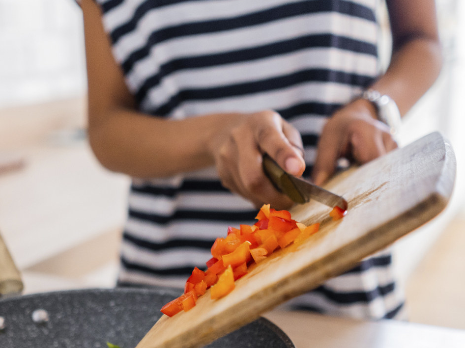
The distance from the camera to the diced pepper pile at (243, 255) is 63 centimetres.
